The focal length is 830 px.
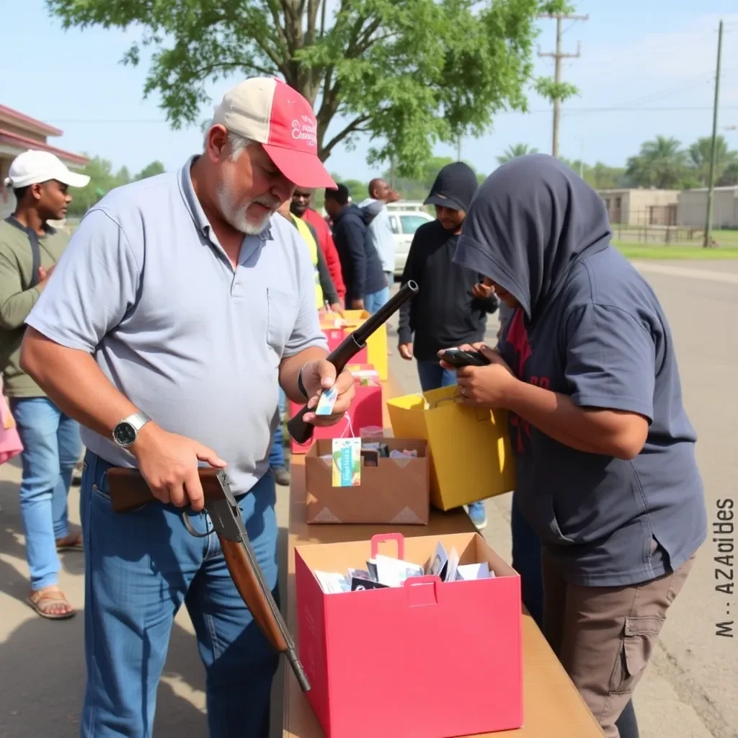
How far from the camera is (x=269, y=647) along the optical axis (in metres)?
2.29

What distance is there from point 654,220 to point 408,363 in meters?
67.7

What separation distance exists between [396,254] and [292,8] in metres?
5.95

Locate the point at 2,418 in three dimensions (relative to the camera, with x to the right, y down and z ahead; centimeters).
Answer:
(-157, 21, 356)

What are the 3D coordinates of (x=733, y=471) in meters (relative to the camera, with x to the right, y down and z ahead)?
(2.54, 0.72, 5.79)

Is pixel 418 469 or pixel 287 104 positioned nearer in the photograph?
pixel 287 104

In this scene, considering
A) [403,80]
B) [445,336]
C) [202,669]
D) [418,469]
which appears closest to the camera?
[418,469]

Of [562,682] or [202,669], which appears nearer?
[562,682]

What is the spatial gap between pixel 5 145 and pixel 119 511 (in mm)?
11346

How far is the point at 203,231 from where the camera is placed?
1966mm

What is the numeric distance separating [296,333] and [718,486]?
412cm

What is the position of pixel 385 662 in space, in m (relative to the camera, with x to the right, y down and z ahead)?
(0.03, 0.60, 1.70)

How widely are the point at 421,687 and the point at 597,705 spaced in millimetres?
586

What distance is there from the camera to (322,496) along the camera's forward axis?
2807 mm

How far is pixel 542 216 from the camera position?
1.96 metres

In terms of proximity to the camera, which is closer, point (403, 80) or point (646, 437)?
point (646, 437)

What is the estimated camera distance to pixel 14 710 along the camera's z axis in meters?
3.21

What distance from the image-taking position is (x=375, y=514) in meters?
2.81

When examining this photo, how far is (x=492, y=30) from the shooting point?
17.5 meters

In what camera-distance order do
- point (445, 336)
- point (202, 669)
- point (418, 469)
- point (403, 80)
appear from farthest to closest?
point (403, 80), point (445, 336), point (202, 669), point (418, 469)

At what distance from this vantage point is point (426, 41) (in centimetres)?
1642

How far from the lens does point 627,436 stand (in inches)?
72.2

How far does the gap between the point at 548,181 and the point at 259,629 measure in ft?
4.48
